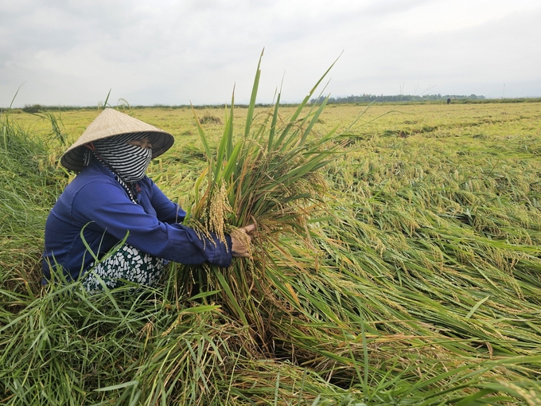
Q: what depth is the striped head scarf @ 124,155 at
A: 5.1 feet
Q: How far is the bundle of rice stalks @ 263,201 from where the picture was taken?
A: 5.0 feet
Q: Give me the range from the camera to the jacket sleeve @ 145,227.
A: 4.7 feet
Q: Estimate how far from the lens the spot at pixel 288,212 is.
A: 5.1 feet
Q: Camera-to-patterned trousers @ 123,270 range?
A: 5.0 feet
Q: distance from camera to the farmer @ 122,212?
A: 4.7 feet
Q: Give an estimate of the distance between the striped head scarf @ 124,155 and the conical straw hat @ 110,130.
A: 0.4 feet
